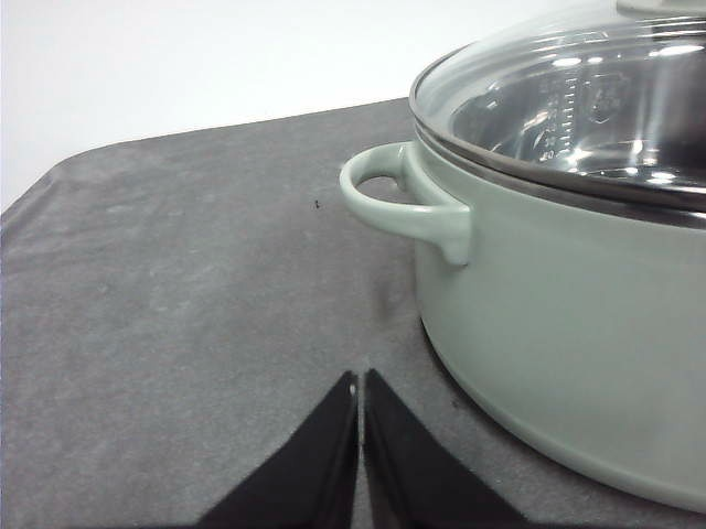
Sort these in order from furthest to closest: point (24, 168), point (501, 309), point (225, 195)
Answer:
point (24, 168)
point (225, 195)
point (501, 309)

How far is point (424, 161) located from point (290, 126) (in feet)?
1.732

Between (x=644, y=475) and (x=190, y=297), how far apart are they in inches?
12.24

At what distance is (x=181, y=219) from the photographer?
49.1 cm

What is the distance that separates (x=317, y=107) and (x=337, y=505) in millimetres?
705

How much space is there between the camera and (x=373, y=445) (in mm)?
95

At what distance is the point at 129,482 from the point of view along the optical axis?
25.2 centimetres

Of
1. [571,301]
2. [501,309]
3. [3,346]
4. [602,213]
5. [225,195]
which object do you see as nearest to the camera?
[602,213]

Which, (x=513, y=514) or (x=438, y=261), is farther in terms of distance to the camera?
(x=438, y=261)

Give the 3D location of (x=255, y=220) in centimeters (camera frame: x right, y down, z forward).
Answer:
(-10.5, -4.0, 46.8)

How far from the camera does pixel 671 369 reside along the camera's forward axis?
0.487ft

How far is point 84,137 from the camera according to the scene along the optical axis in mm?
710

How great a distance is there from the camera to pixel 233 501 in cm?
7.3

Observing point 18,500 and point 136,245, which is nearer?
point 18,500

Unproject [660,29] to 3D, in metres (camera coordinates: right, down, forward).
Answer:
(0.172, -0.138, 0.294)

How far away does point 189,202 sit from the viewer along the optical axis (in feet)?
1.724

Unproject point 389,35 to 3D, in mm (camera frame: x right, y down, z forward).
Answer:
(31, -314, 692)

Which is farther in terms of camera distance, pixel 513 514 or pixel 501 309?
pixel 501 309

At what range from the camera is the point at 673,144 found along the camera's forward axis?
1.053 ft

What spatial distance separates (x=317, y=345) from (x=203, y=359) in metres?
0.073

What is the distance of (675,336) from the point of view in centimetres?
14.3

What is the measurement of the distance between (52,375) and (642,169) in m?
0.406

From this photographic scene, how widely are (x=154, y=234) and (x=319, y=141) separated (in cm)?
24.3
